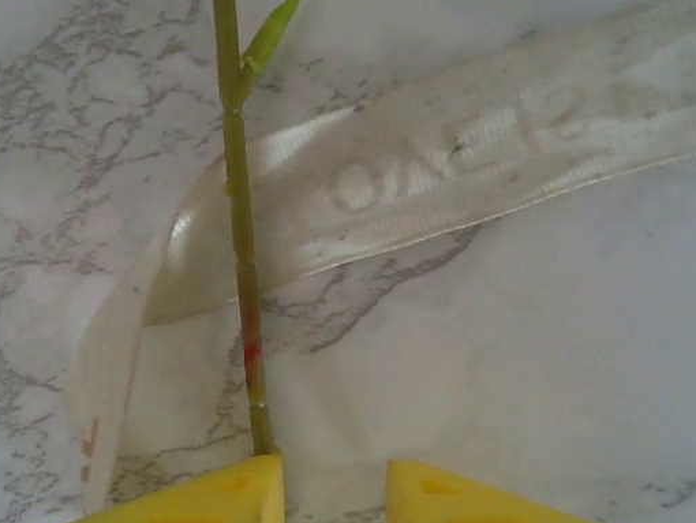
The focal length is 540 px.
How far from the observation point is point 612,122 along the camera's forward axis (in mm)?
86

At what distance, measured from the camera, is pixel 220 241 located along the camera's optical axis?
0.091 metres

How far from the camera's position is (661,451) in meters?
0.092

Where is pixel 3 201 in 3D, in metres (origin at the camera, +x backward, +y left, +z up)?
(-0.092, 0.060, 0.011)

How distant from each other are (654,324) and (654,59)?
0.042 meters

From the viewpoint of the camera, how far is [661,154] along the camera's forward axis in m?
0.086

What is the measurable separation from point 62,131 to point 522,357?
87 millimetres

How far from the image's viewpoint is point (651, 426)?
0.092 metres

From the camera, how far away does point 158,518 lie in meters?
0.069

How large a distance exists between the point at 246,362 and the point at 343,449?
23 mm

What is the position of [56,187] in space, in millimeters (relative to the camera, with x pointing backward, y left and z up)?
(-91, 50, 13)

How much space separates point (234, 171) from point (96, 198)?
0.081 ft

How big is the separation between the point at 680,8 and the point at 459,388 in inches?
2.70

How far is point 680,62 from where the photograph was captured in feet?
0.278

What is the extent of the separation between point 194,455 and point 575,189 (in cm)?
8.0

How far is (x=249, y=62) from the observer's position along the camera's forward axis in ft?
0.287

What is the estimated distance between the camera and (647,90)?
85mm

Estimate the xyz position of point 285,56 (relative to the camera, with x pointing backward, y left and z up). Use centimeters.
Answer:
(-8.7, 1.0, 3.3)
